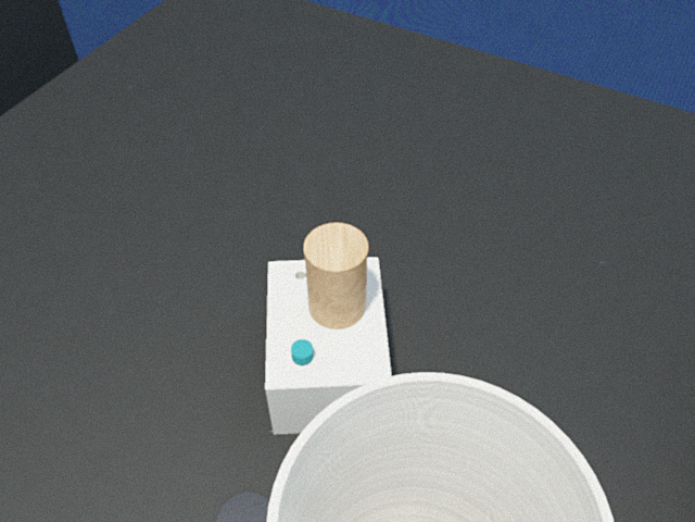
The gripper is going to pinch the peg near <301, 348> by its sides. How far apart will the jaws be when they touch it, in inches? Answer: 0.4
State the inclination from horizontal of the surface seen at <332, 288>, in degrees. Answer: 90
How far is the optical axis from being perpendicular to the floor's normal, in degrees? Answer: 50
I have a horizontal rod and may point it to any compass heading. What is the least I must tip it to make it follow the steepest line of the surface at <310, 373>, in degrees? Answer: 0
